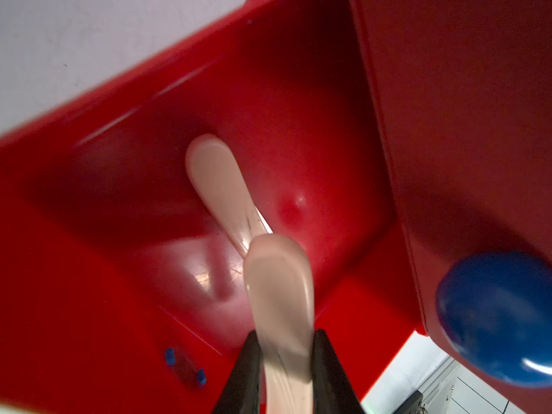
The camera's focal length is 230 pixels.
Q1. In this wrist-cam shot, should you move up or down to point straight at the slim peach-pink plastic fruit knife @ column 278, row 305?
A1. up

Q2. In 3D, how far are the fingertips from the blue ball knob @ column 513, row 319? Use centimetres. No need to be exact. Leave out the unit.
A2. 7

Q3. How far away does the slim peach-pink plastic fruit knife @ column 278, row 305 sit from the point where this was shot? Use centimetres. No need to be exact. Leave out the unit.
A3. 8

